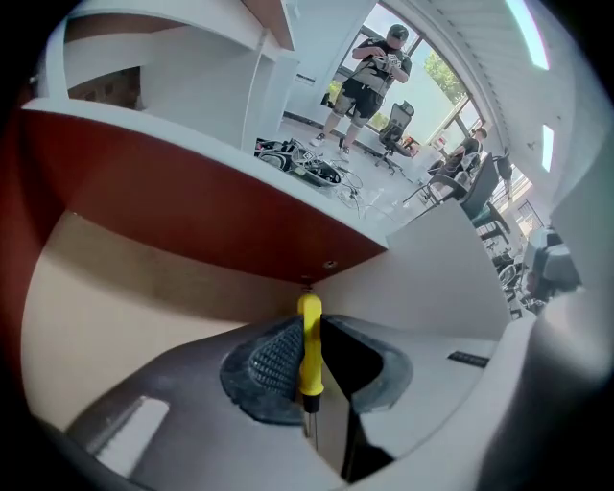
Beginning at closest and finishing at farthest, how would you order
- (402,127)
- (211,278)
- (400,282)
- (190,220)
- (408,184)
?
(190,220) → (400,282) → (211,278) → (402,127) → (408,184)

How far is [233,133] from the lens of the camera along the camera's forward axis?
0.425 m

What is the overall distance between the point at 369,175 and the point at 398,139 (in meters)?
1.246

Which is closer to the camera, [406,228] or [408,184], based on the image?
[406,228]

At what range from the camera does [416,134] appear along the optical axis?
2.286m

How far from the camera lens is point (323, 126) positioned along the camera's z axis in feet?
6.689

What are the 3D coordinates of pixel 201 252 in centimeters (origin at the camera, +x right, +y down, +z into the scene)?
(-8.0, 0.6, 9.4)

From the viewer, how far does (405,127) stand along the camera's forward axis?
1.870m

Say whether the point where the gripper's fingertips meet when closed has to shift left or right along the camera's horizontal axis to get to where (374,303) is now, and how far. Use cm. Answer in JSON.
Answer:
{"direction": "right", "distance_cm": 3.9}

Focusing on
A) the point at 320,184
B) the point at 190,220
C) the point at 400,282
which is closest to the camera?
the point at 190,220

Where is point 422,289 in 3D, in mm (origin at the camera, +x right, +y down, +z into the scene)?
(68, 27, 72)

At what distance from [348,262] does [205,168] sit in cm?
10.8

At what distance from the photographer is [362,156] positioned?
206.0cm

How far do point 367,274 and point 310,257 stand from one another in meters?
0.047

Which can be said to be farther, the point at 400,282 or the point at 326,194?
the point at 326,194

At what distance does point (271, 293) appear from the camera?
13.3 centimetres

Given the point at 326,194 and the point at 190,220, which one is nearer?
the point at 190,220

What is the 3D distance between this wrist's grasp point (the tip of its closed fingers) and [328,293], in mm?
28

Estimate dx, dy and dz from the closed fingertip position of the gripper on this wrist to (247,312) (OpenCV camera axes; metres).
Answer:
(-0.060, 0.004, 0.002)

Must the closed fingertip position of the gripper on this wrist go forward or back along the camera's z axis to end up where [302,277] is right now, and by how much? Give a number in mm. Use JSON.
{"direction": "forward", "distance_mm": 31}

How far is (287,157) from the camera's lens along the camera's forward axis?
0.888 metres

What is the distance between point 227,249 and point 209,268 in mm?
37

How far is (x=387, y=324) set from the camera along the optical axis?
8.3 cm

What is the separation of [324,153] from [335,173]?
610mm

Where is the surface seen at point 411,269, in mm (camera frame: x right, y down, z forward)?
(66, 16, 82)

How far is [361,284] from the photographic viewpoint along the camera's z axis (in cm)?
11.0

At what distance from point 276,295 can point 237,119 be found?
23.29 inches
